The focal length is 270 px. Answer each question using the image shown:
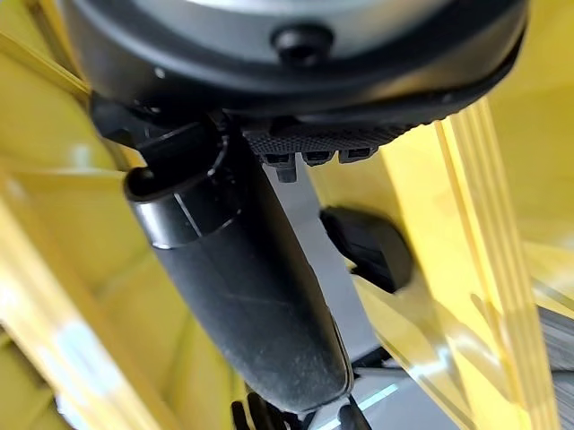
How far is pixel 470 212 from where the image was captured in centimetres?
27.2

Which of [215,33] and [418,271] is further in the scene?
[418,271]

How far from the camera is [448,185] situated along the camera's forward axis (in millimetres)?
276

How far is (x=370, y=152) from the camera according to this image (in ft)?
0.351

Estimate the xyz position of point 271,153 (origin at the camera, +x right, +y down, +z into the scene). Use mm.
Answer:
(-5, -25, 94)

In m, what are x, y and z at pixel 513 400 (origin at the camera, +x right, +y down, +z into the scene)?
(0.285, 0.223, 0.334)

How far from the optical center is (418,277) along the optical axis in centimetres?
42.0

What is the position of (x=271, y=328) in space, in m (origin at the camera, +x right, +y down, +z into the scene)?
(-0.004, 0.028, 0.071)

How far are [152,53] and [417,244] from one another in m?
0.398

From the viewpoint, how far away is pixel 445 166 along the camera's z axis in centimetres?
26.8

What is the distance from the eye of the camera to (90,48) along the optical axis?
46 millimetres

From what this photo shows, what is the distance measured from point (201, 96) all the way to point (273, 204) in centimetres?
2.9

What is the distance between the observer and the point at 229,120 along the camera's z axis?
58mm

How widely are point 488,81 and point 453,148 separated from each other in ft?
0.759

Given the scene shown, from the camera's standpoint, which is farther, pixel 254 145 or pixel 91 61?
pixel 254 145

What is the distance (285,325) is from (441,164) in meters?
0.268

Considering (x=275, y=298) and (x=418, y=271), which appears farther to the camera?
(x=418, y=271)

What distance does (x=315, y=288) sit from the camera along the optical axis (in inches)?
3.06

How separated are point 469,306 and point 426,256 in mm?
77

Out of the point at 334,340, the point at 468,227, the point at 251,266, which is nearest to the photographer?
the point at 251,266

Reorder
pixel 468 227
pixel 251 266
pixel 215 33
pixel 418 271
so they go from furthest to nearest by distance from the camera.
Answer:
1. pixel 418 271
2. pixel 468 227
3. pixel 251 266
4. pixel 215 33

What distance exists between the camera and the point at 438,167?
0.277 meters
